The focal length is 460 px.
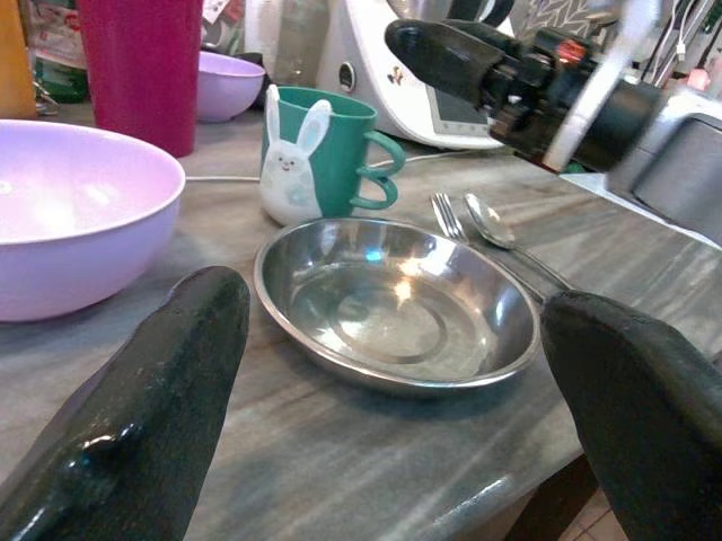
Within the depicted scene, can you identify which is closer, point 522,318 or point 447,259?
point 522,318

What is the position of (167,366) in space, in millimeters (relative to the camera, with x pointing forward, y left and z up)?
(63, 27, -13)

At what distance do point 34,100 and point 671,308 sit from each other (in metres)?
0.550

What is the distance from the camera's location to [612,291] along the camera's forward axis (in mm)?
364

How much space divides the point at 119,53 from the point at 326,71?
0.359 metres

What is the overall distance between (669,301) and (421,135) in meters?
0.335

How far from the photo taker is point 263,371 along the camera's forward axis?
20.9cm

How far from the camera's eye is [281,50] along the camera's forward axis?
26.63 inches

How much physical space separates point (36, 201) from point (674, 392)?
29.3cm

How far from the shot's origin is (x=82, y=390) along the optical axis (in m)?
0.061

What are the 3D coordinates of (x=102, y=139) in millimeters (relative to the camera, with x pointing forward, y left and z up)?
(257, 148, 74)

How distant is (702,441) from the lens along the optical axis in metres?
0.058

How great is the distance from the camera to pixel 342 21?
23.20 inches

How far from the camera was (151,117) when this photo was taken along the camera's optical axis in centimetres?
38.3

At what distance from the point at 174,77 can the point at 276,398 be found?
30.7 centimetres

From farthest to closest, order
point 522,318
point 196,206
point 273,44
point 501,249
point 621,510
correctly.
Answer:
1. point 273,44
2. point 501,249
3. point 196,206
4. point 522,318
5. point 621,510

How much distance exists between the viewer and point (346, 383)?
0.214m

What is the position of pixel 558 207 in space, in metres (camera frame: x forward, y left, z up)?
(0.529, -0.225, 0.072)

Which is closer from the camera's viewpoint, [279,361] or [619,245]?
[279,361]

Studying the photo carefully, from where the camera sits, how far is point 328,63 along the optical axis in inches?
25.59

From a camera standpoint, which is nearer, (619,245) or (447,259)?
(447,259)

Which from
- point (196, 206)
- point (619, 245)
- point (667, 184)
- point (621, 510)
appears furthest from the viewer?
point (619, 245)
